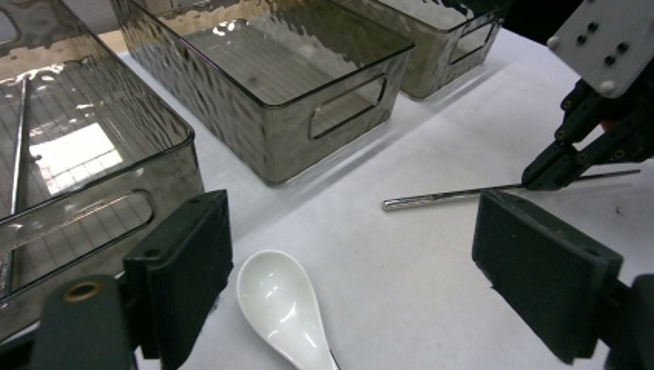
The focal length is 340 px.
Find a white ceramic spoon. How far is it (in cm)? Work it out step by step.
Position in the image: (279, 302)
Edge pixels: (250, 325), (318, 304)
Span in pixels = sqrt((318 - 250)^2 + (325 - 304)^2) = 71 px
Actual span: about 4.0 cm
Distance = focal length * actual span / span in pixels = 340 * 4.0 / 71 = 19.2 cm
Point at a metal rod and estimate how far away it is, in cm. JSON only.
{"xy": [20, 139], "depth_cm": 26.1}
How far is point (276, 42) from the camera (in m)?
0.403
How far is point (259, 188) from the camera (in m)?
0.257
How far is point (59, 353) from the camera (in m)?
0.047
